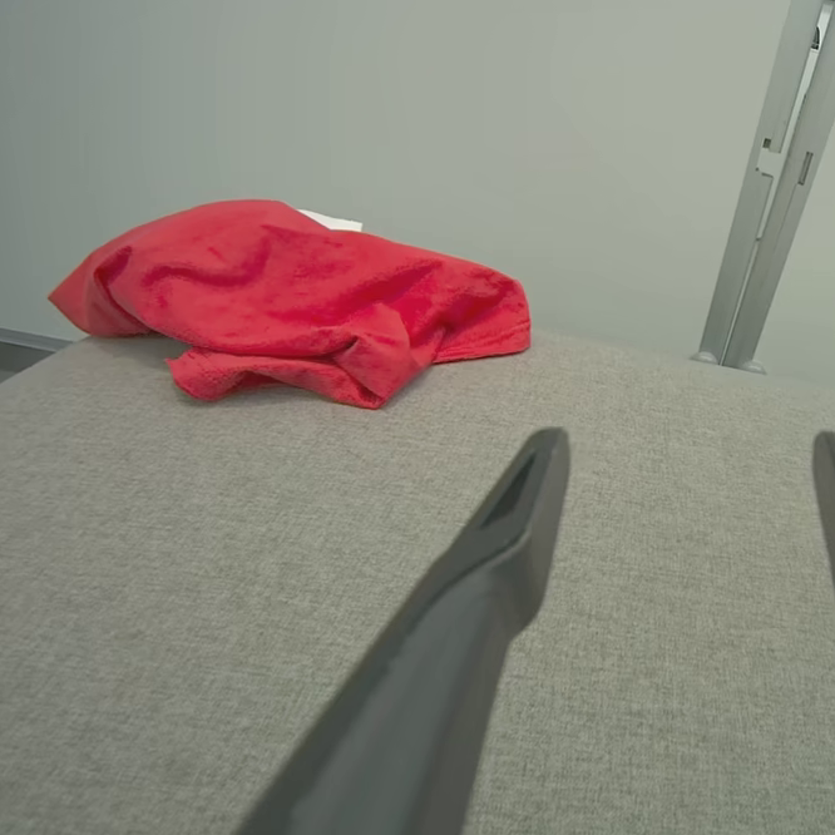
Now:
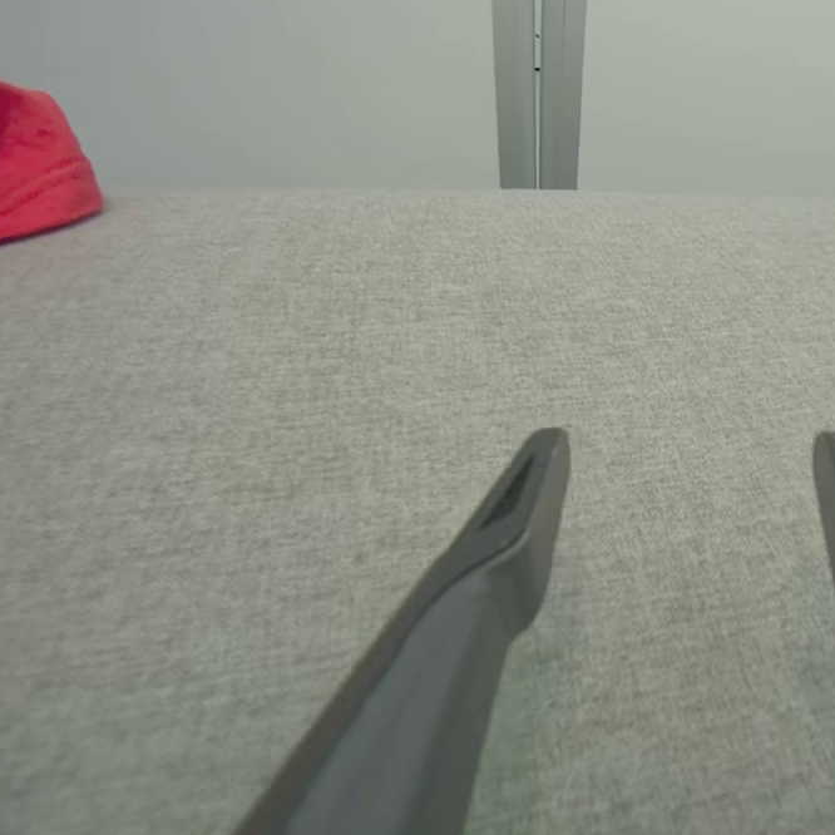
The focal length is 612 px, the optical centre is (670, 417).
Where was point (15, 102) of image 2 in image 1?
[511, 287]
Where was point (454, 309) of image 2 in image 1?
[710, 443]
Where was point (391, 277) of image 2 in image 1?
[679, 419]
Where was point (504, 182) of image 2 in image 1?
[703, 340]
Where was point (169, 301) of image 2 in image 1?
[582, 409]
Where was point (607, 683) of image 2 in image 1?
[771, 610]
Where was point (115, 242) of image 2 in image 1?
[545, 368]
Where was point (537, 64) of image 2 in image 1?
[748, 269]
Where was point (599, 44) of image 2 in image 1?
[795, 263]
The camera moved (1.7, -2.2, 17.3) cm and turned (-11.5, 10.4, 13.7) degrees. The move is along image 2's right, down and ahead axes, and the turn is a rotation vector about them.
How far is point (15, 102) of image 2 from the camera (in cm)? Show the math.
Match in image 1: (511, 287)
Lens distortion: too large to triangulate
Depth by eye ≈ 19.6 cm
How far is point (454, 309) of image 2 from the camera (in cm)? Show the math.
Match in image 1: (710, 443)
Lens distortion: small
Corrected for the turn = (710, 443) rotated by (11.5, -10.4, -13.7) degrees = (589, 323)
Disparity in x = 589 - 454 = 135 px
Pixels from centre = 589 - 670 = -81 px
Depth = (focal length · move right - pixels from centre · move ahead) / disparity = (612 · 1.7 - (-81) · 17.3) / 135 = (1040.4 - (-1401.3)) / 135 = 2441.7 / 135 = 18.1 cm
